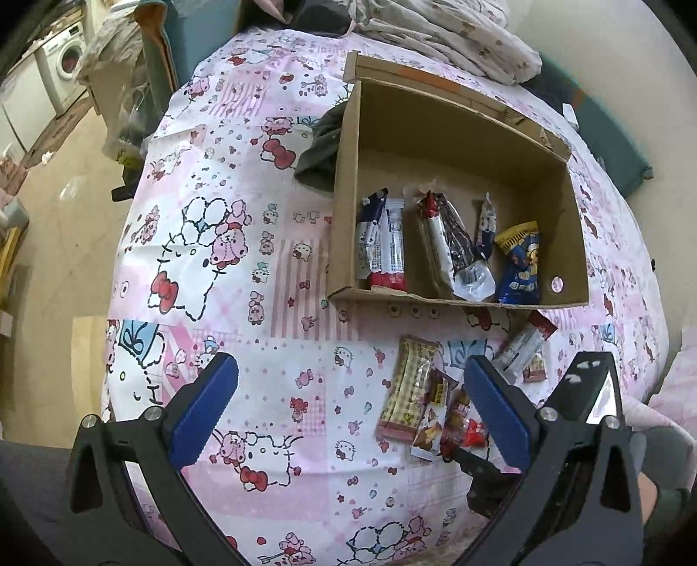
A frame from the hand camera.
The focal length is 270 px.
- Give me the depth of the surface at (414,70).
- 12 inches.
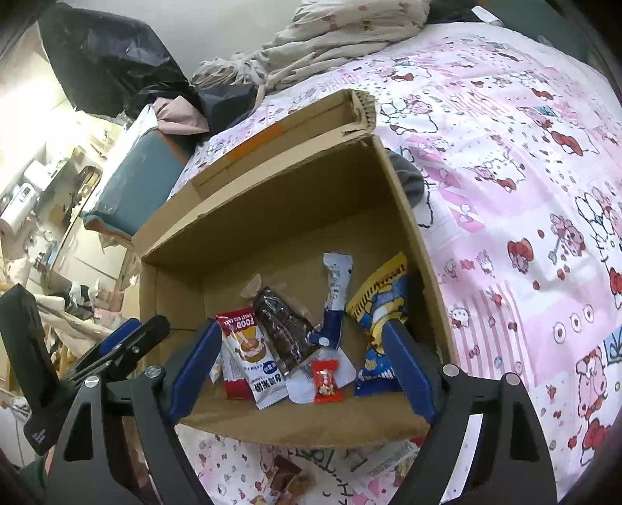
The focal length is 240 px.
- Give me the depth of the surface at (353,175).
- 7 inches.
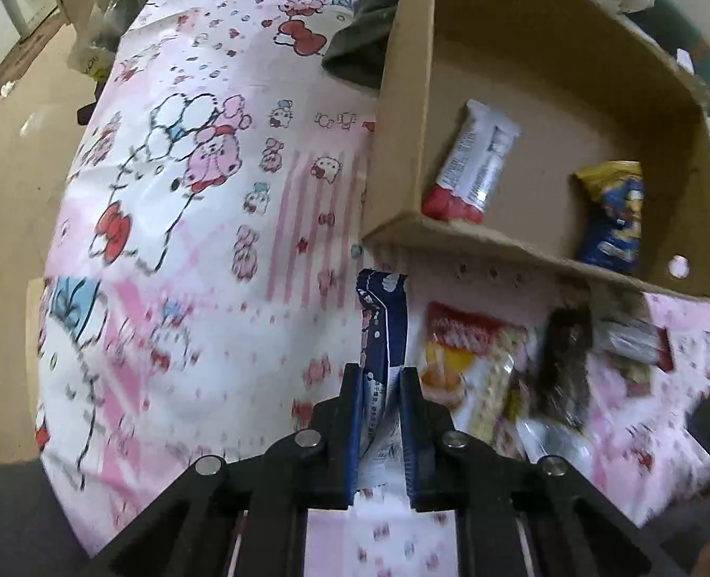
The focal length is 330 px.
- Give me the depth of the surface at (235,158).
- 7 inches.
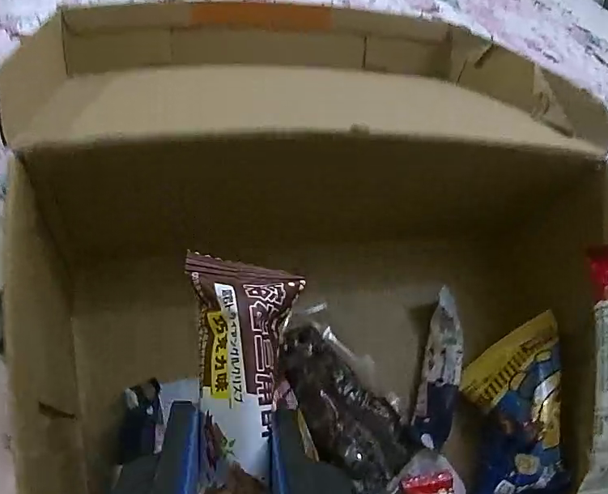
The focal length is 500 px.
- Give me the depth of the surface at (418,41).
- 14 inches.
